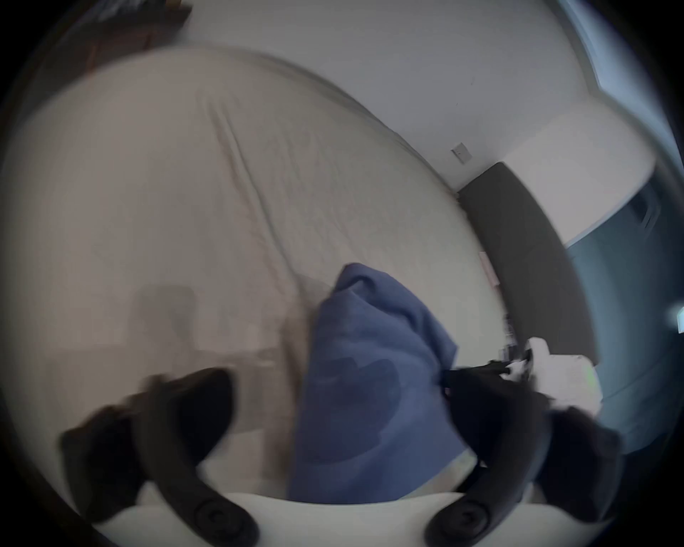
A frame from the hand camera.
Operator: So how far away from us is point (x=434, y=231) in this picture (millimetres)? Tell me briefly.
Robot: From the lens, point (x=434, y=231) is about 497 mm away.
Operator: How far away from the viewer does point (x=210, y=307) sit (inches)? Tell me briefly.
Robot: In camera coordinates, point (x=210, y=307) has a depth of 4.5 in.
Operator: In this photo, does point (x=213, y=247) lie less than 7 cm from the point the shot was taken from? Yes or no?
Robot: no
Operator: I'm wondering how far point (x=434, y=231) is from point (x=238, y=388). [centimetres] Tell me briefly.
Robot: The estimated distance from point (x=434, y=231) to point (x=238, y=388) is 53.6 cm.
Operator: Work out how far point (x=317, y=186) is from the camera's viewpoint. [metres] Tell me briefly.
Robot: Point (x=317, y=186) has a depth from the camera of 0.245 m.
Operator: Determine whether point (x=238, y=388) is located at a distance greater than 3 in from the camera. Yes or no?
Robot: yes
